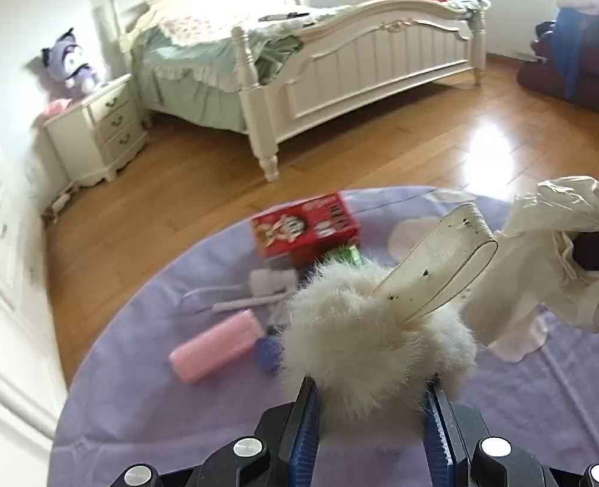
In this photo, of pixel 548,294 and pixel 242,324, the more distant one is pixel 242,324.
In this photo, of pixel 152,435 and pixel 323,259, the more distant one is pixel 323,259.
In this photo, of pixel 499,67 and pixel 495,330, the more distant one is pixel 499,67.
